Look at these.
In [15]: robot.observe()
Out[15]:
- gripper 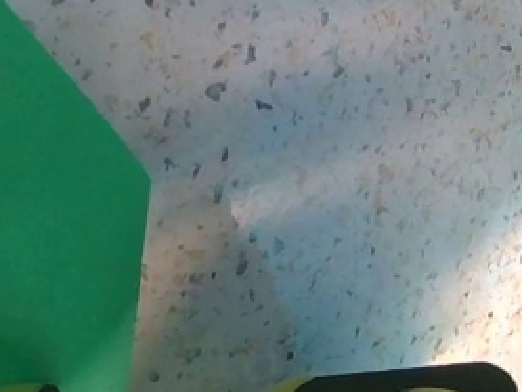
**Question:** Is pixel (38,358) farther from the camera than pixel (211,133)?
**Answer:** No

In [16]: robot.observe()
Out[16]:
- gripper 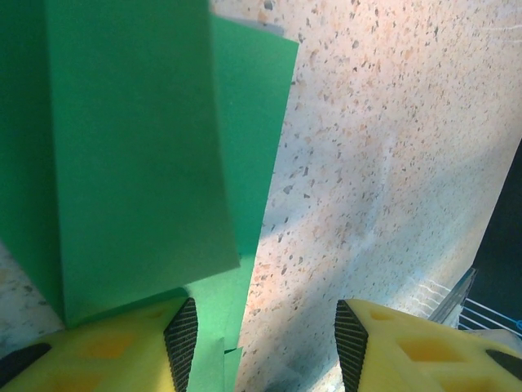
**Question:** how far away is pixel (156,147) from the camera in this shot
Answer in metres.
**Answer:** 0.070 m

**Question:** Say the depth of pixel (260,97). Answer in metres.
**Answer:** 0.086 m

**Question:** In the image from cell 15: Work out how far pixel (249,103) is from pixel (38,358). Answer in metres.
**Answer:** 0.057 m

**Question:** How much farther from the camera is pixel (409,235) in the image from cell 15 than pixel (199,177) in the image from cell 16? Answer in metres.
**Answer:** 0.100 m

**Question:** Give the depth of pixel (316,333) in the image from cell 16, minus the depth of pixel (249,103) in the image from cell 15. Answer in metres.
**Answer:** 0.033 m

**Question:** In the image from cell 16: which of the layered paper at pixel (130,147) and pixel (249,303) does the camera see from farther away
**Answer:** Pixel (249,303)

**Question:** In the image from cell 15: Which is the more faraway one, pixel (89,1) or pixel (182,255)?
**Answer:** Pixel (182,255)

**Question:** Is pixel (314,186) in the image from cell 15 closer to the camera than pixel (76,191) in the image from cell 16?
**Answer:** No

